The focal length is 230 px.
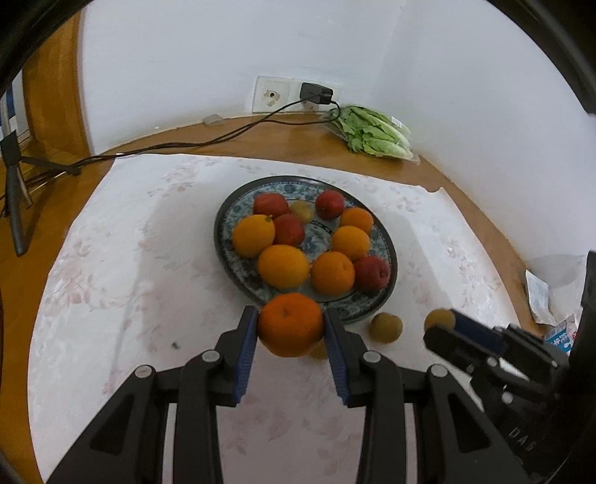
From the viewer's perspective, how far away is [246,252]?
173 mm

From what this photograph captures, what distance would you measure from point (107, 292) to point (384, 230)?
0.272 meters

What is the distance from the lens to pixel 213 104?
34.9cm

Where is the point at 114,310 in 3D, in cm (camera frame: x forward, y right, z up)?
(13.4, -13.4, -4.3)

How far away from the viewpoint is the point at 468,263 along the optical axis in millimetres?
265

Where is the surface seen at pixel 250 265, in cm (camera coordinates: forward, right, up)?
(18.2, -3.1, -0.9)

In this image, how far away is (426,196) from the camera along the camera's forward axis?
35.5 cm

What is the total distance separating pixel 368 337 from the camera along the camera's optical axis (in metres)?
0.172

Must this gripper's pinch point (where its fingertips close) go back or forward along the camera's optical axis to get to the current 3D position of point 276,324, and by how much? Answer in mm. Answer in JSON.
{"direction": "back", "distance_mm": 25}

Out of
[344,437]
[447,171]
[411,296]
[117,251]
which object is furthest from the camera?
[447,171]

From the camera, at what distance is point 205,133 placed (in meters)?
0.335

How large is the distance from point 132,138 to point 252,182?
270mm

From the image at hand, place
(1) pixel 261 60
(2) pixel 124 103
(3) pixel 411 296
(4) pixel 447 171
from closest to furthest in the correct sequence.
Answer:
1. (3) pixel 411 296
2. (2) pixel 124 103
3. (1) pixel 261 60
4. (4) pixel 447 171

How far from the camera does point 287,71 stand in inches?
14.77

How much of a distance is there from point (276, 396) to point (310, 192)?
0.687 ft

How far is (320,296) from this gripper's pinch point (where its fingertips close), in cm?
5.6

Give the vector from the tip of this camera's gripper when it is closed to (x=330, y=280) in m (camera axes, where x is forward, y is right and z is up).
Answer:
(0.033, 0.031, 0.016)

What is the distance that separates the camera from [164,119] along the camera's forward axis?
307 millimetres

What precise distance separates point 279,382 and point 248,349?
66mm

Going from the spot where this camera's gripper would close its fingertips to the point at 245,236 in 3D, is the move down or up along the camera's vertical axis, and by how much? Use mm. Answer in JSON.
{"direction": "up", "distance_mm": 48}

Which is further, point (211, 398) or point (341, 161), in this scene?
point (341, 161)

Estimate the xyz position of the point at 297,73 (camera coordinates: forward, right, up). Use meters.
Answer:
(0.393, 0.020, 0.404)

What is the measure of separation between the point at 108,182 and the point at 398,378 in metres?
0.337

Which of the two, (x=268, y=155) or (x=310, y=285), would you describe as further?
(x=268, y=155)

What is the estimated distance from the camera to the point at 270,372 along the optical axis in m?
0.141

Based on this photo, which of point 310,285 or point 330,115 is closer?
point 310,285

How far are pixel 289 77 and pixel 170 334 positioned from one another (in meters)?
0.517
